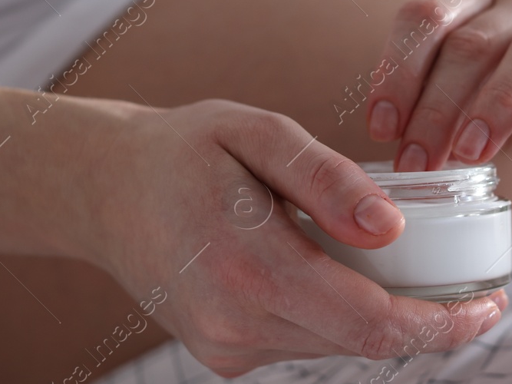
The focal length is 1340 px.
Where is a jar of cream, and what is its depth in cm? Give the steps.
Position in the image: (435, 236)
Edge pixels: (302, 230), (509, 228)
Apparent span = √((509 − 302)² + (230 − 228)²) = 207 px
Physical span ≈ 6.7 cm
Depth = focal length × physical span / apparent span = 1340 × 6.7 / 207 = 43.4 cm
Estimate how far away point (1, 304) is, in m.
0.582
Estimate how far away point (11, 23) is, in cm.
63.0
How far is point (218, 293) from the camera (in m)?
0.410
